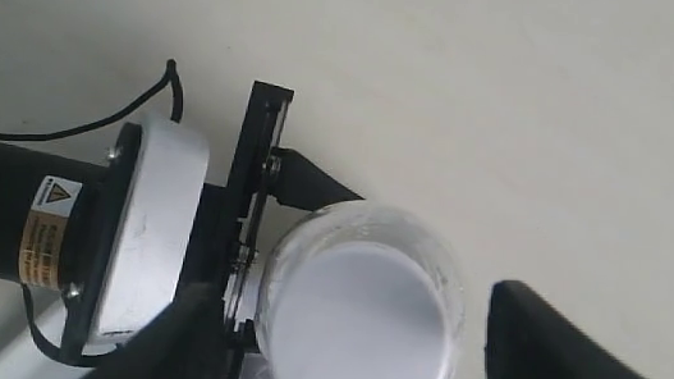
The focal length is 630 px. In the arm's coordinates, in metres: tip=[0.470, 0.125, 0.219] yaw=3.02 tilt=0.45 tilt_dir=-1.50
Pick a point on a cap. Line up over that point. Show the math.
Cap: at (356, 338)
Spot straight below the gripper: (361, 326)
Error right in the image ≈ -0.001 m
Error up in the image ≈ -0.002 m
Image right, in the arm's axes = (cos(yaw), sin(yaw)) = (cos(3.02), sin(3.02)) = (-0.993, 0.121)
Image up, in the arm's axes = (-sin(yaw), cos(yaw)) = (-0.121, -0.993)
Move = error right × image right + error up × image up = -0.001 × (-0.993, 0.121) + (-0.002) × (-0.121, -0.993) = (0.001, 0.002) m
Target = tip + move = (0.470, 0.125) + (0.001, 0.002) = (0.471, 0.127) m
Distance to move = √(0.001² + 0.002²) = 0.002 m
Lined up before the move (within 0.02 m)? 0.002 < 0.02, so yes
